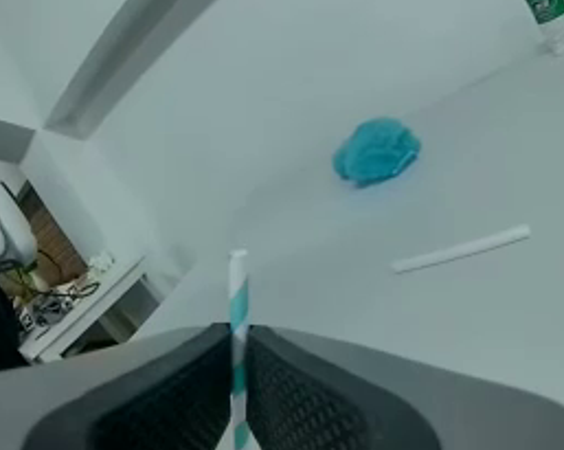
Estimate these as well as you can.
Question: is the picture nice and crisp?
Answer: no, it looks rather soft and a bit blurry.

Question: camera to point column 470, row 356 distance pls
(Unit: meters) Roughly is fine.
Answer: 0.20 m.

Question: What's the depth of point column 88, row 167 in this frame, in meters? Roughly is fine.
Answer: 1.38 m.

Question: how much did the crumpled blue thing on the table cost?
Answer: can't tell from a photo

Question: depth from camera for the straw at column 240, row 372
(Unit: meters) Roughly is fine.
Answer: 0.11 m.

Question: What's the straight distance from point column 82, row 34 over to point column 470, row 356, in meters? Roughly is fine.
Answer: 1.30 m.

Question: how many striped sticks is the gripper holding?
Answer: just one

